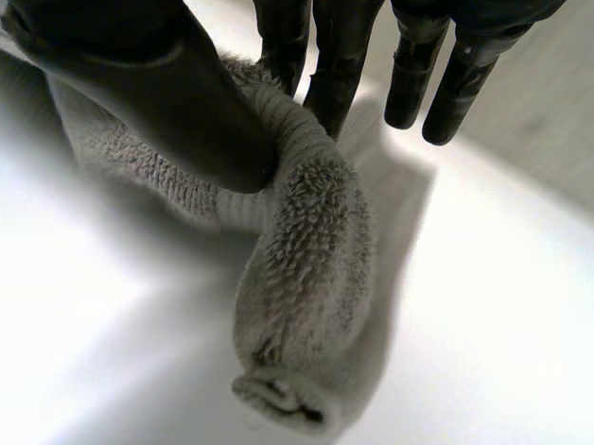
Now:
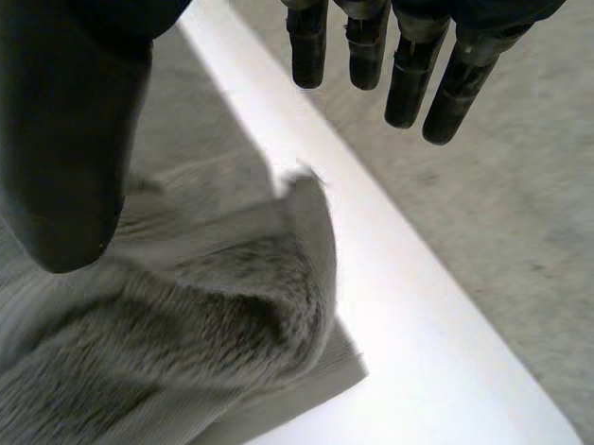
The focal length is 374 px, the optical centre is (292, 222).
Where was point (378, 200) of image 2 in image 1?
[483, 166]
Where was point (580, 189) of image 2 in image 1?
out of view
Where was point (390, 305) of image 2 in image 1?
[554, 265]
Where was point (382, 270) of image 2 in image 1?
[527, 233]
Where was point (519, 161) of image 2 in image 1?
out of view
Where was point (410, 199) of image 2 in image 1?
[515, 156]
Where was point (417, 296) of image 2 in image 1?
[571, 250]
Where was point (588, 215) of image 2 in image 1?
out of view
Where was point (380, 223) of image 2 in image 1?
[498, 188]
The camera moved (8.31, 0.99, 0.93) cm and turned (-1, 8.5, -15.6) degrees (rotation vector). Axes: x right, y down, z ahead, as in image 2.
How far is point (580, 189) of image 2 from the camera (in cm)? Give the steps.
Match in image 1: out of view, so can't triangulate
Estimated depth ≈ 49.7 cm
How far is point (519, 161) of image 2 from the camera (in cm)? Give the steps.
Match in image 1: out of view, so can't triangulate
Estimated depth ≈ 53.0 cm
